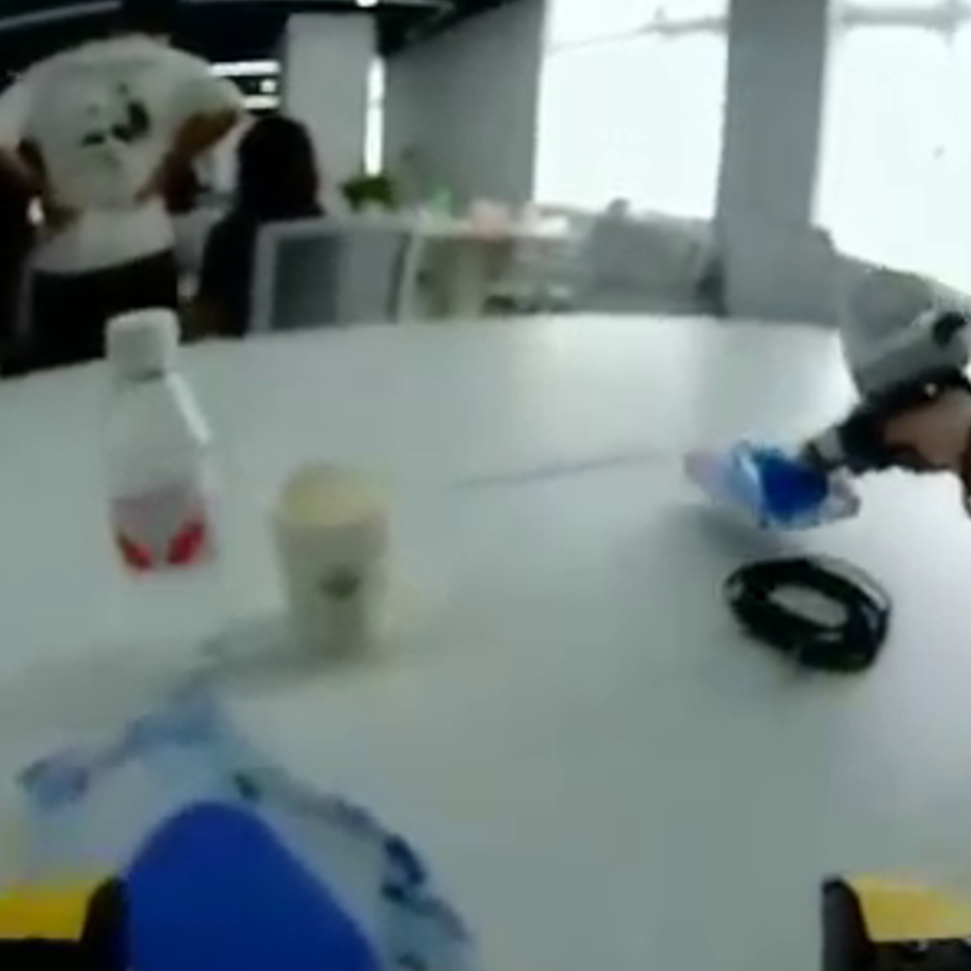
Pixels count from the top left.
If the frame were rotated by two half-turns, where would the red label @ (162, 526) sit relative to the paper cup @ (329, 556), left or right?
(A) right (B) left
B
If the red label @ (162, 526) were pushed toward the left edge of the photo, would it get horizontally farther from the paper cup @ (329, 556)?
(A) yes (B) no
A
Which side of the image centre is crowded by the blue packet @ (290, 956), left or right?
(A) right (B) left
B
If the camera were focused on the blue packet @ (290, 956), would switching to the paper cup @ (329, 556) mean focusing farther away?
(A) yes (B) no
A
